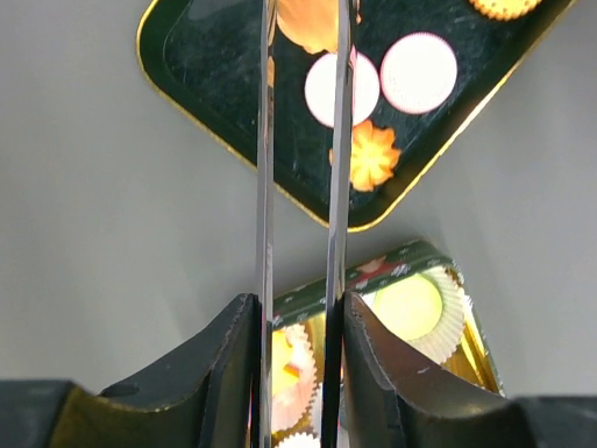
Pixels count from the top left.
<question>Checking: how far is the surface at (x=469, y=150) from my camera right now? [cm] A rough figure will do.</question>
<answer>around 29 cm</answer>
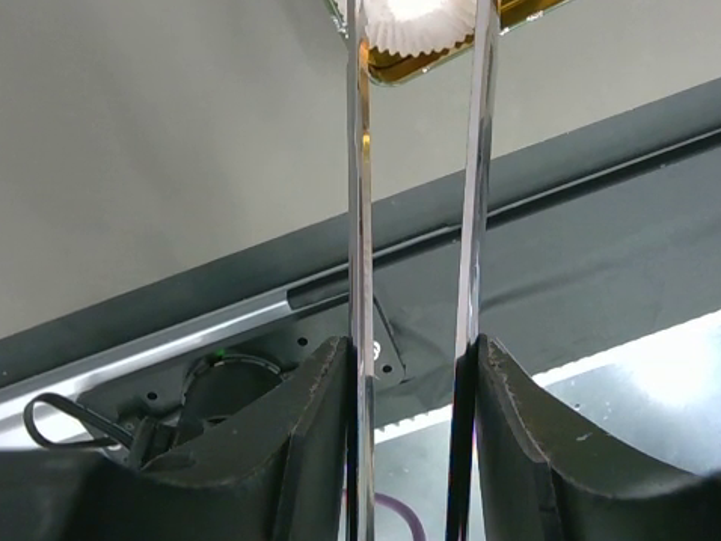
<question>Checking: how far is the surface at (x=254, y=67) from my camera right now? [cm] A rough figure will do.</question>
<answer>around 30 cm</answer>
